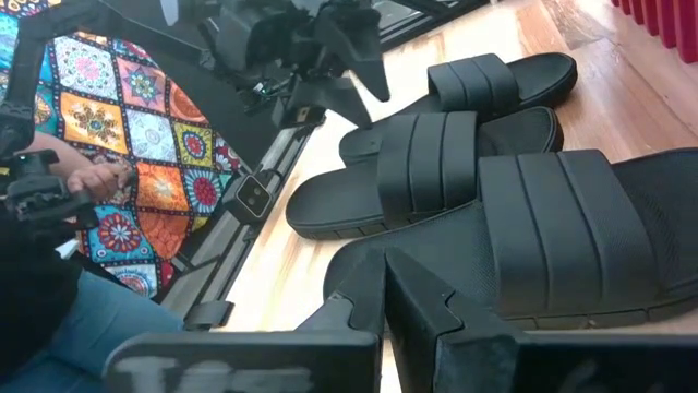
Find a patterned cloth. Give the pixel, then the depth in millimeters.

x=120, y=130, 1956 mm

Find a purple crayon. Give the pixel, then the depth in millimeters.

This image doesn't seem to have a purple crayon in it.

